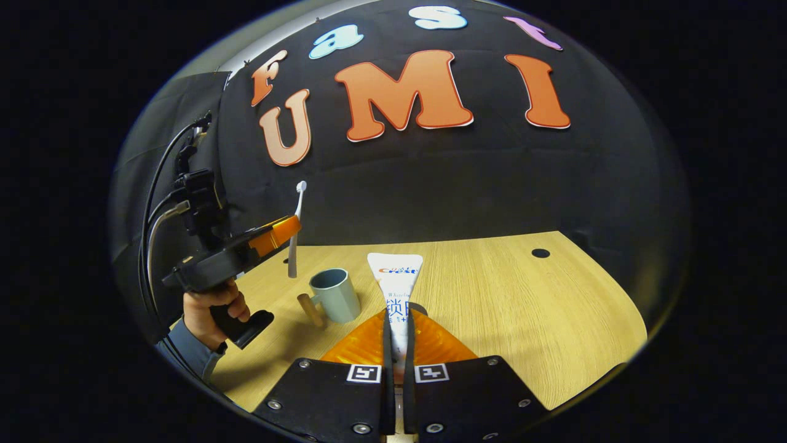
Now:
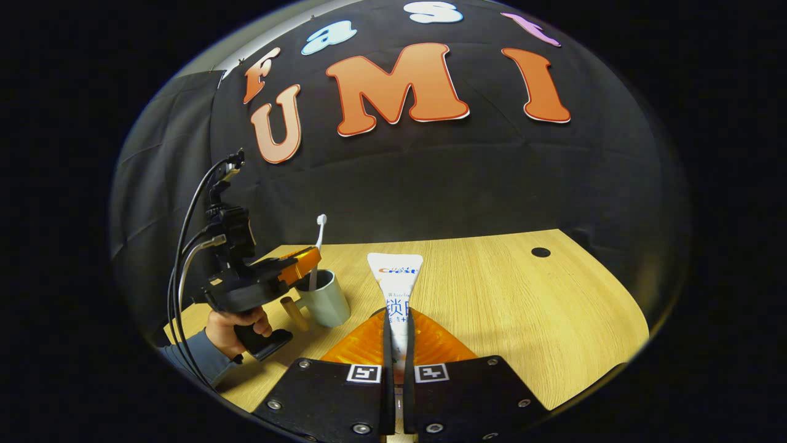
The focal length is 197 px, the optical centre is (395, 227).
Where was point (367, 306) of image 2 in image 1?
[377, 304]
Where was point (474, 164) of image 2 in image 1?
[478, 169]
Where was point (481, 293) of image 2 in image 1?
[483, 291]
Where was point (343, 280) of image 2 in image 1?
[354, 279]
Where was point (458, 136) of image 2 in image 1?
[463, 142]
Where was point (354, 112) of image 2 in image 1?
[363, 118]
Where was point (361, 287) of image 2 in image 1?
[370, 285]
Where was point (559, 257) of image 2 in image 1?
[558, 258]
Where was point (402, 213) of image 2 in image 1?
[409, 215]
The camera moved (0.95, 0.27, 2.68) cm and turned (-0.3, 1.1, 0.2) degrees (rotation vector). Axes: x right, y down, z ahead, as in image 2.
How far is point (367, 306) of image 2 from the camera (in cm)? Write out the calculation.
Same point in image 1: (377, 304)
Lens distortion: too large to triangulate
Depth ≈ 35.2 cm
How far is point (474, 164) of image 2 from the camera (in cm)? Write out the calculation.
Same point in image 1: (478, 169)
Lens distortion: too large to triangulate
Depth ≈ 43.7 cm
